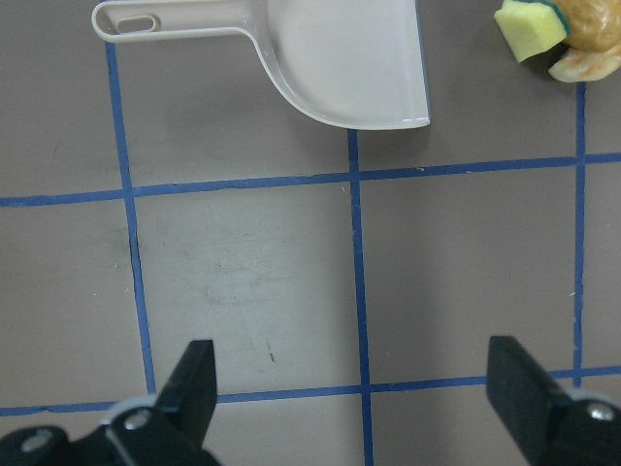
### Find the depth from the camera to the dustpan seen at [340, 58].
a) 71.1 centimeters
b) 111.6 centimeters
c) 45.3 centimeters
c) 45.3 centimeters

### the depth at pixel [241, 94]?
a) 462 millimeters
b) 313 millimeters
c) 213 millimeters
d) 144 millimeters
a) 462 millimeters

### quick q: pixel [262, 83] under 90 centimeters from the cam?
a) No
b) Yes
b) Yes

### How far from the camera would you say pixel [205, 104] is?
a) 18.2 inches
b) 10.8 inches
a) 18.2 inches

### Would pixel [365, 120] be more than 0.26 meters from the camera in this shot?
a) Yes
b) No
a) Yes

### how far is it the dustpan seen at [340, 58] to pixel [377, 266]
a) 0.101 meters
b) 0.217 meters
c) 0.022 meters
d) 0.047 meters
b) 0.217 meters

